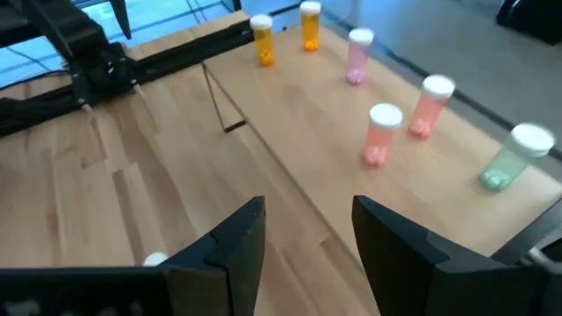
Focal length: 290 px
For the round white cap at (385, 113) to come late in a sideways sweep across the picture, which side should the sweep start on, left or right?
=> Left
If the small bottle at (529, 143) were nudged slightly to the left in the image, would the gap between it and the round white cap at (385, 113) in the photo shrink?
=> Yes
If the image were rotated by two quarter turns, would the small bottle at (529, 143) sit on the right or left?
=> Left
